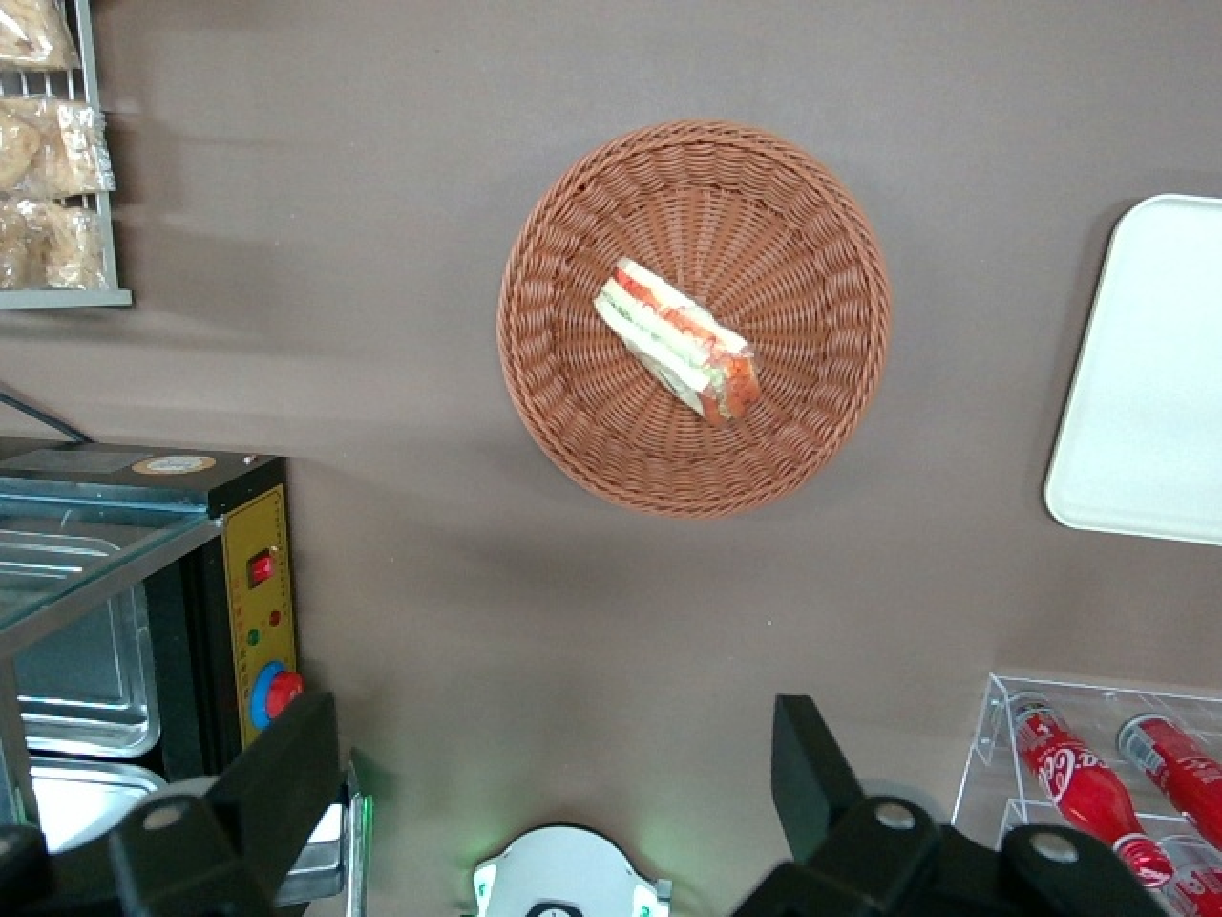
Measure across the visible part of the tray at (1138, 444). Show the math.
True size ≈ 26.1 cm
Edge pixels: (1133, 209), (1133, 533)
Apparent size = 533 - 209 = 324 px
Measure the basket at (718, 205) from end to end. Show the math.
True size ≈ 28.9 cm
Edge pixels: (694, 121), (694, 516)
Apparent size = 516 - 121 = 395 px
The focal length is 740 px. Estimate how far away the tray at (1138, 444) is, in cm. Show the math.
Distance from the camera = focal length × true size / apparent size = 740 × 26.1 / 324 = 59.6 cm
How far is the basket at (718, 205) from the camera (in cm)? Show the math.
Distance from the camera = focal length × true size / apparent size = 740 × 28.9 / 395 = 54.1 cm
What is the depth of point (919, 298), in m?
0.585
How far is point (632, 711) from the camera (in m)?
0.701
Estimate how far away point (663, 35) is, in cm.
55.0
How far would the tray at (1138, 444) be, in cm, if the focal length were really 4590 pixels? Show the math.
Distance from the camera = focal length × true size / apparent size = 4590 × 26.1 / 324 = 369.8 cm
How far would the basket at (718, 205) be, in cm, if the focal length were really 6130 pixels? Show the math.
Distance from the camera = focal length × true size / apparent size = 6130 × 28.9 / 395 = 448.5 cm
